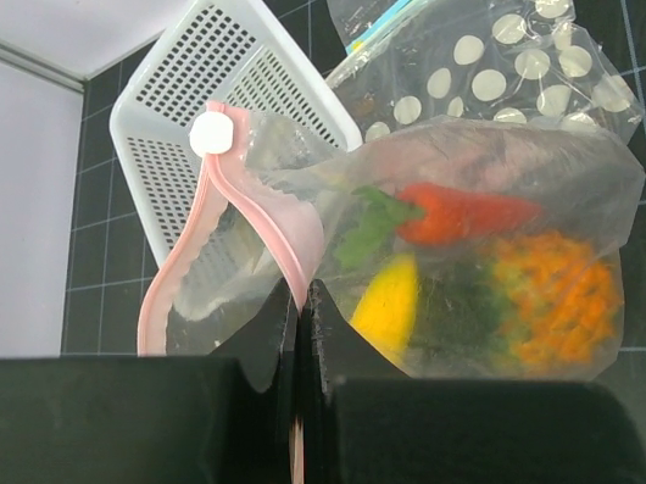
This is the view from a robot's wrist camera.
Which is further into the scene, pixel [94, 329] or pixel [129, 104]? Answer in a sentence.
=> Seen from the camera, of pixel [94, 329] and pixel [129, 104] the further one is pixel [94, 329].
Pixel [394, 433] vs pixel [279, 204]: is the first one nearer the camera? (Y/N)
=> Y
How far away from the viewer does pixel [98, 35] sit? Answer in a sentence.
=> In this image, the depth of pixel [98, 35] is roughly 81.0 cm.
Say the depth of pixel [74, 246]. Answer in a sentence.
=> In camera coordinates, pixel [74, 246] has a depth of 82.5 cm.
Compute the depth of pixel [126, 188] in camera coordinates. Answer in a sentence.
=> The z-distance from the camera to pixel [126, 188] is 76.1 cm.
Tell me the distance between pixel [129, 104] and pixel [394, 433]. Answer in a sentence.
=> Measured in 3D, the distance from pixel [129, 104] to pixel [394, 433] is 67.5 cm.
